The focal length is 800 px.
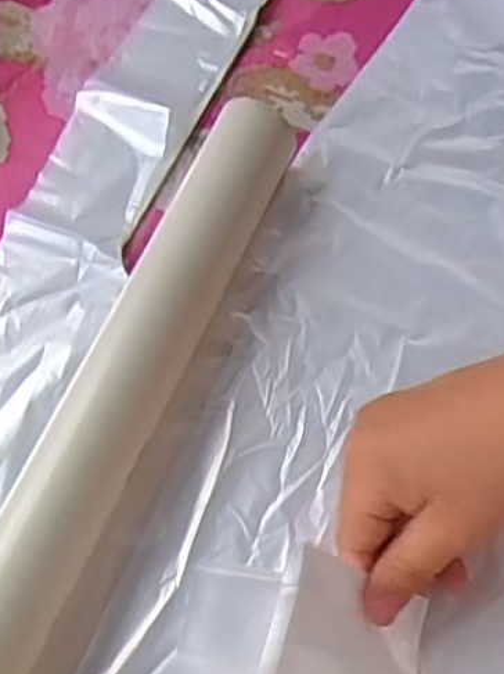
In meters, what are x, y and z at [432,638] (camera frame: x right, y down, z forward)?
(0.074, 0.123, 0.311)

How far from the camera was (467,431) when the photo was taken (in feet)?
0.882

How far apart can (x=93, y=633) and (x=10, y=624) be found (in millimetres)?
40

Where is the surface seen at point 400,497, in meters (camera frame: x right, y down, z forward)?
(0.054, 0.058, 0.281)

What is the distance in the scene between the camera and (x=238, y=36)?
44.1 cm

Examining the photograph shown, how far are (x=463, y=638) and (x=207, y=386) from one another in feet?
0.506

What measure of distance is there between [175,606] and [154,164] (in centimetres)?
21.7

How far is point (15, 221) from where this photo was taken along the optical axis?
1.266 feet

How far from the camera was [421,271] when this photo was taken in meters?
0.384

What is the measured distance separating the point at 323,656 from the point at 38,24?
0.361 m

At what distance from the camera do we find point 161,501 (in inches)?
13.22

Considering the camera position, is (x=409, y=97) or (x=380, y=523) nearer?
(x=380, y=523)

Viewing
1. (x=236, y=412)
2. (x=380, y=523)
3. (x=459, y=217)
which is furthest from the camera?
(x=459, y=217)

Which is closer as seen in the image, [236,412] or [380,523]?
[380,523]

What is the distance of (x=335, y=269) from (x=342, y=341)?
0.038 meters

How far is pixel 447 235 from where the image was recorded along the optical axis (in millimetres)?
391

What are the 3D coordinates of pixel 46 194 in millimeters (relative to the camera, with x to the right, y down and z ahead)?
(-100, -67, 402)

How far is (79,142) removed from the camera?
41.6cm

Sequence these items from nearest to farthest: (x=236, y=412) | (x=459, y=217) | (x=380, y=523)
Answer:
(x=380, y=523)
(x=236, y=412)
(x=459, y=217)

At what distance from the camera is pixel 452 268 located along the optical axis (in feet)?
1.261

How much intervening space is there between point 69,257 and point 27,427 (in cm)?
8.5

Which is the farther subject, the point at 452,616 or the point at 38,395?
the point at 38,395

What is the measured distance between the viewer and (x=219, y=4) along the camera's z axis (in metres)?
0.447
